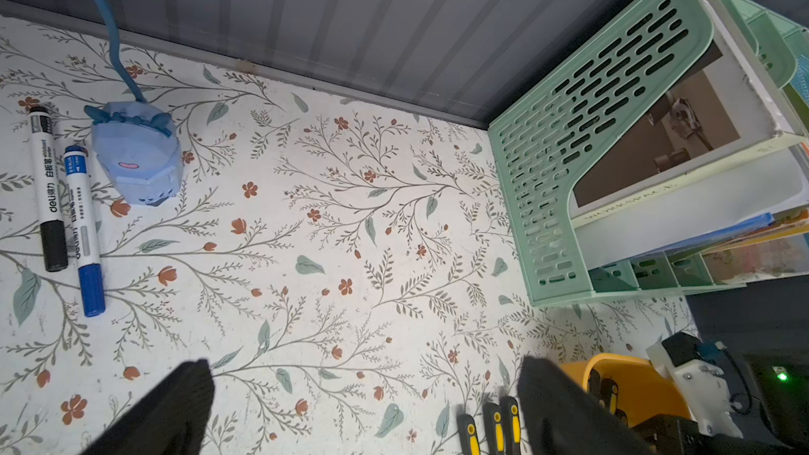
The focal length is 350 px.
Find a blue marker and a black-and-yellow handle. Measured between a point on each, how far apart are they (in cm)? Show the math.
Blue marker: pixel (77, 177), depth ≈ 30.1 cm
Black-and-yellow handle: pixel (466, 422), depth ≈ 34.9 cm
Gap across the image ≈ 42.1 cm
Depth gap = 34.9 - 30.1 = 4.8 cm
Straight-line distance = sqrt(gap across the image^2 + depth gap^2) = sqrt(42.1^2 + 4.8^2) = 42.4 cm
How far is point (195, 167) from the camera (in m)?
0.357
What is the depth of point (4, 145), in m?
0.303
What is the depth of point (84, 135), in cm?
32.9
